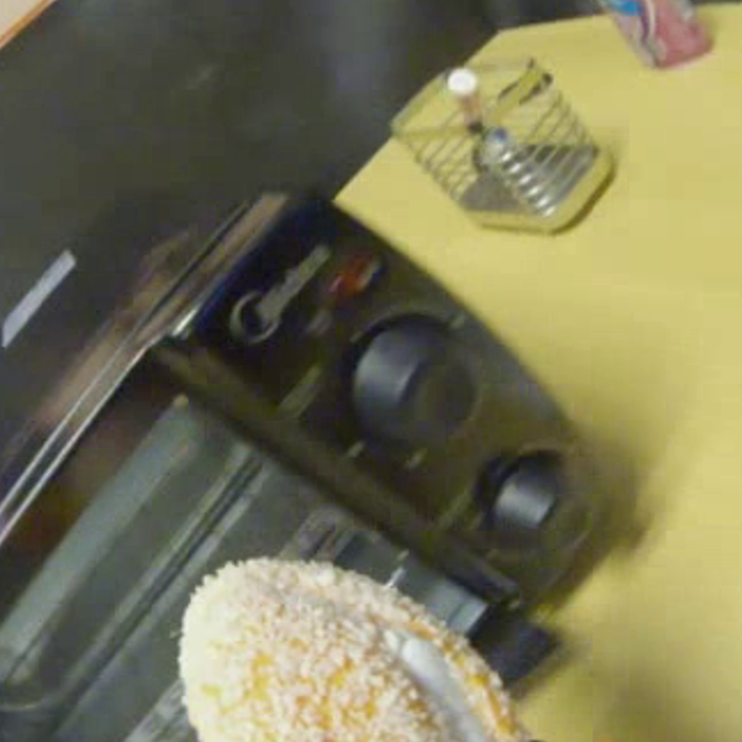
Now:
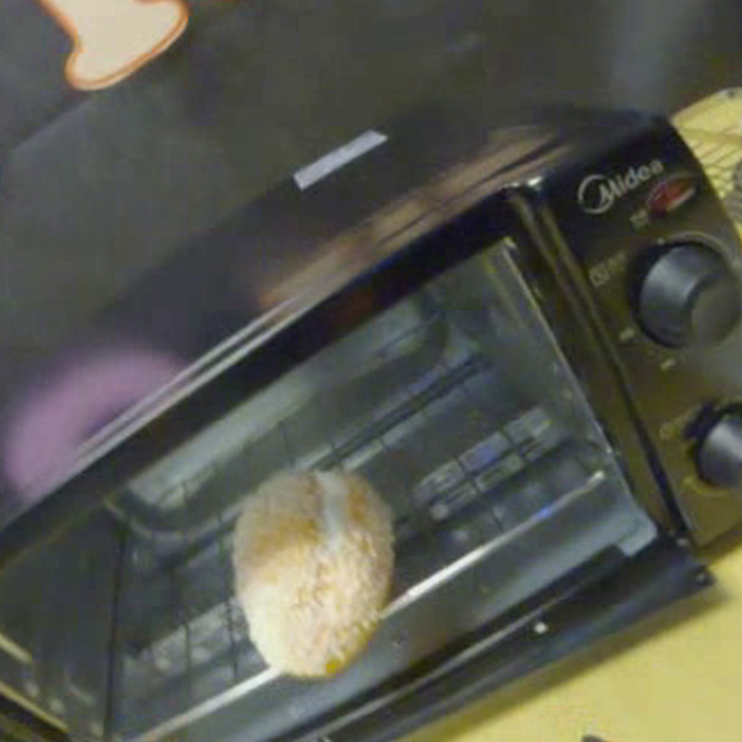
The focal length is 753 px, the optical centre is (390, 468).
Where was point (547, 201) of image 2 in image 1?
[203, 344]
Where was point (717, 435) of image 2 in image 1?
[506, 499]
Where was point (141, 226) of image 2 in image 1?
out of view
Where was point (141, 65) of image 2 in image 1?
out of view
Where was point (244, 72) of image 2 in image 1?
out of view
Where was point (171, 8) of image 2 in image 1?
out of view
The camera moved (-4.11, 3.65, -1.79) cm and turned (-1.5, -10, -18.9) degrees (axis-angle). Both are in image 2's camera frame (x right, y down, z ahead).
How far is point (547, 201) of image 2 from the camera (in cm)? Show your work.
In image 1: (203, 344)
Lens distortion: too large to triangulate
Depth by eye ≈ 18.2 cm
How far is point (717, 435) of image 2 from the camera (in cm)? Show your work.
In image 1: (506, 499)
Lens distortion: too large to triangulate
Depth by eye ≈ 23.5 cm
